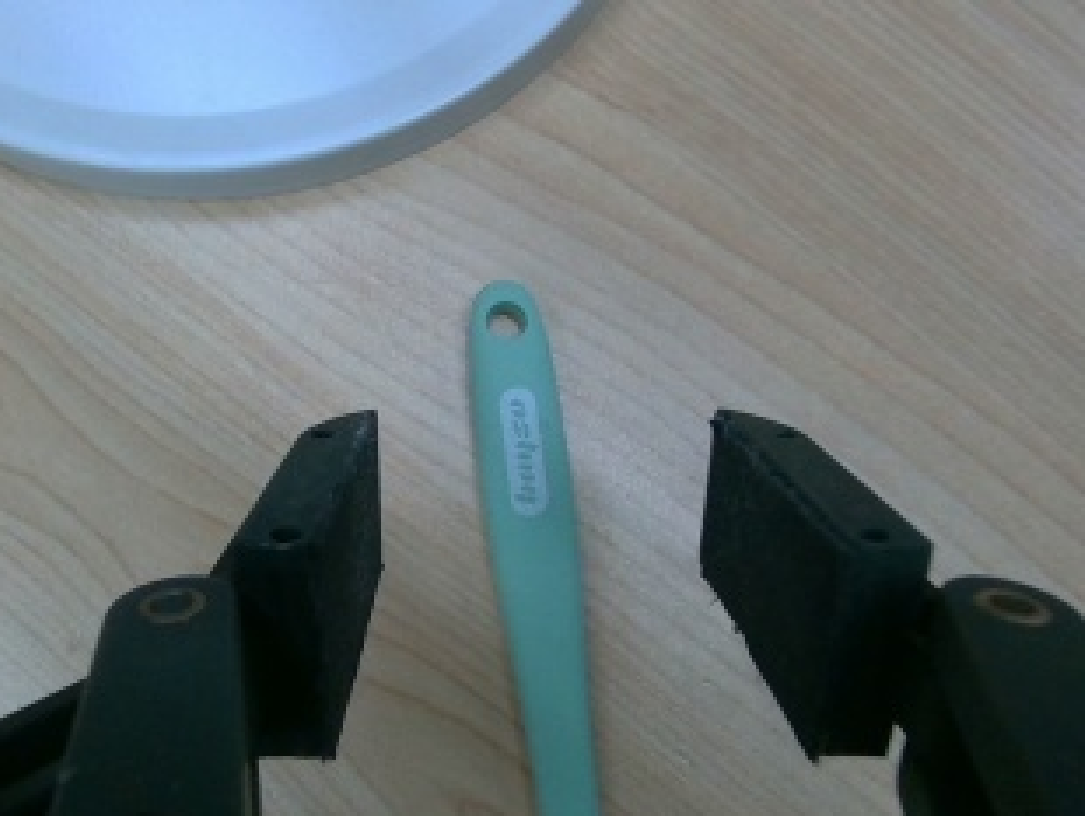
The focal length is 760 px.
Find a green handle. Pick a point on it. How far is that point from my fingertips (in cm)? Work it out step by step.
Where the fingertips would meet: pixel (541, 464), depth: about 11.2 cm
Green handle: pixel (533, 527), depth: about 14.6 cm
Forward = object depth - fingertip depth = 14.6 - 11.2 = 3.4 cm
Right of the fingertips: about 0.1 cm
Down from the fingertips: about 1.4 cm
Distance = sqrt(forward^2 + right^2 + down^2) = sqrt(3.4^2 + 0.1^2 + 1.4^2) = 3.7 cm
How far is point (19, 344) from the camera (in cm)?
15.6
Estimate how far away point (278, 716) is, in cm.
7.6
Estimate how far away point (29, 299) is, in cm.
15.7
